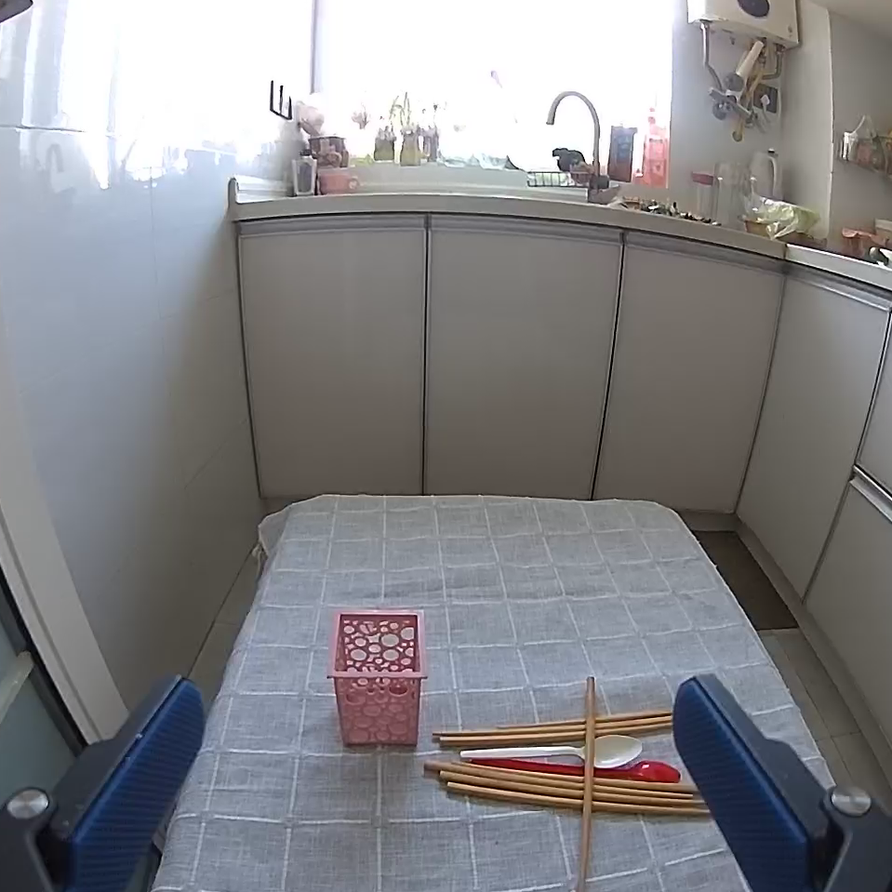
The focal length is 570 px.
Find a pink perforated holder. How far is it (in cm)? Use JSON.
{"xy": [377, 675], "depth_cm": 40.3}
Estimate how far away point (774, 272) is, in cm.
97.7
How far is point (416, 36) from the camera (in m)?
1.207
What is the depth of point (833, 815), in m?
0.060
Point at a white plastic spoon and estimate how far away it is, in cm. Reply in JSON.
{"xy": [614, 751], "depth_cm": 44.7}
